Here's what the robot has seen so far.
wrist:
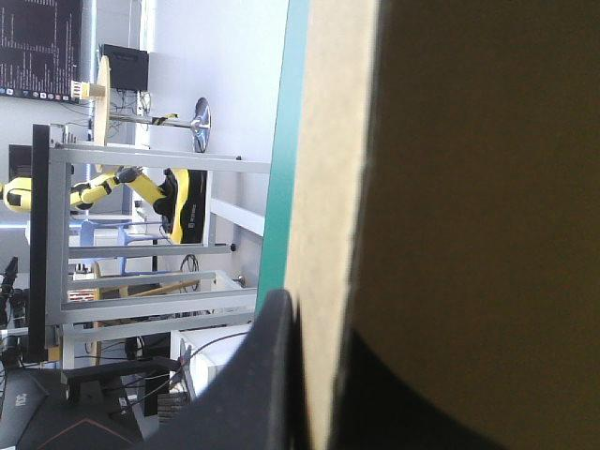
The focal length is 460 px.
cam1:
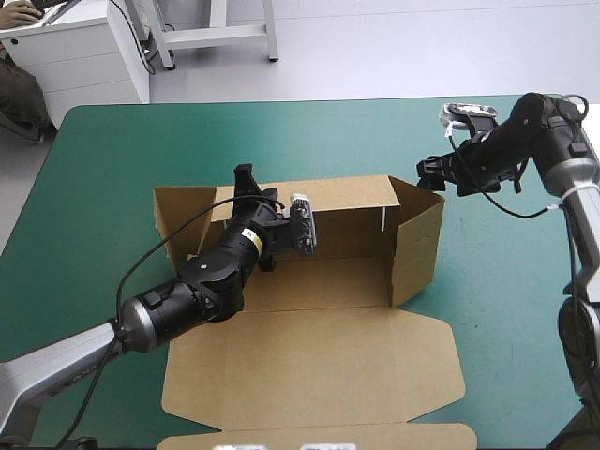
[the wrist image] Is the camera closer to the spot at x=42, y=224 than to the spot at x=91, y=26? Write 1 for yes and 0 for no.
1
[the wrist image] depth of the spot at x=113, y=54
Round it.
Approx. 14ft
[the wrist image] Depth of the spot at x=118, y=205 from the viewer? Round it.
Approx. 13ft
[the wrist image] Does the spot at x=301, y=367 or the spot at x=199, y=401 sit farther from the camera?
The spot at x=301, y=367
